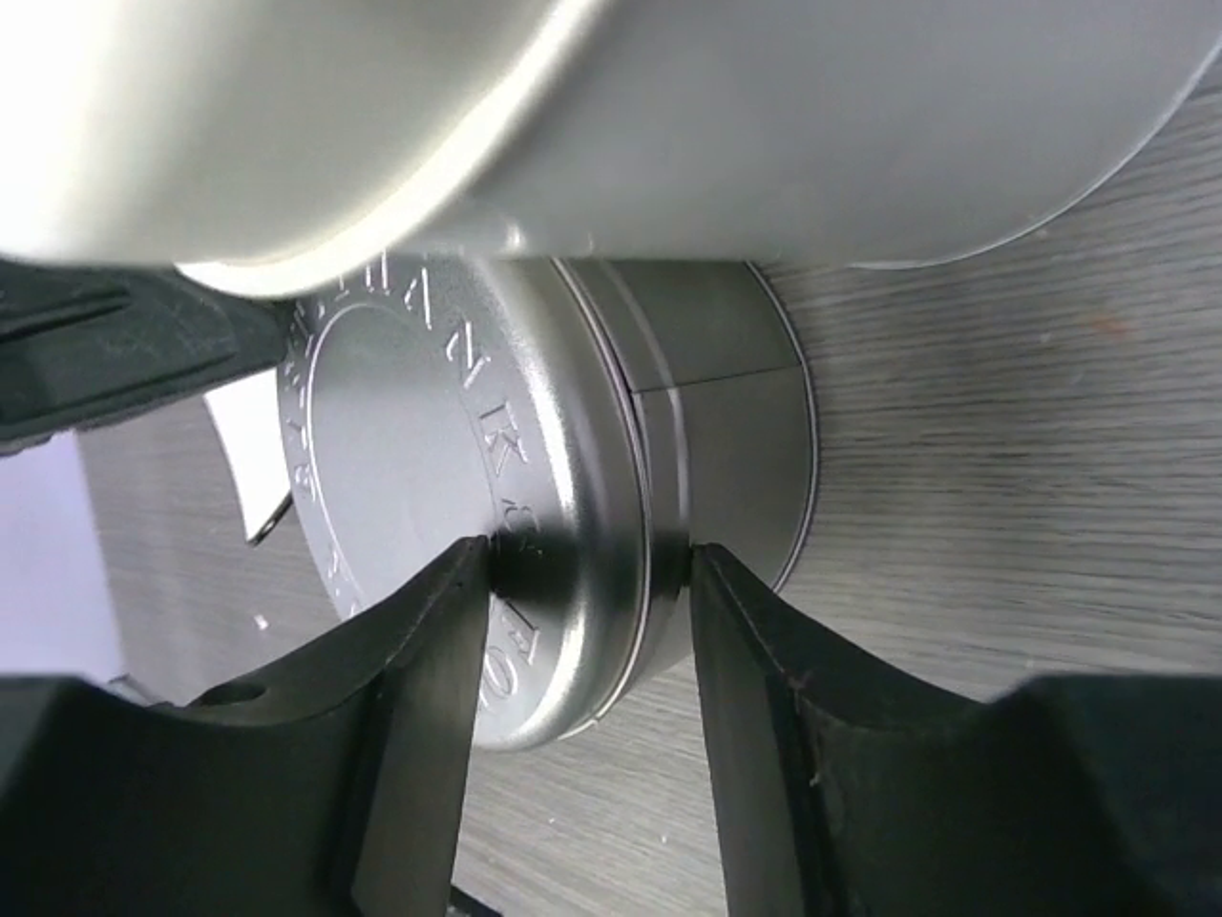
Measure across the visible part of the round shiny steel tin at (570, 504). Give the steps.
True span ≈ 13.6 cm
Endpoints: (295, 497), (809, 511)
Apparent span = √((809 - 295)² + (511 - 497)²) = 514 px
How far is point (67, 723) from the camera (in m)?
0.036
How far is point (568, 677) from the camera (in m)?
0.143
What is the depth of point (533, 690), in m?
0.149
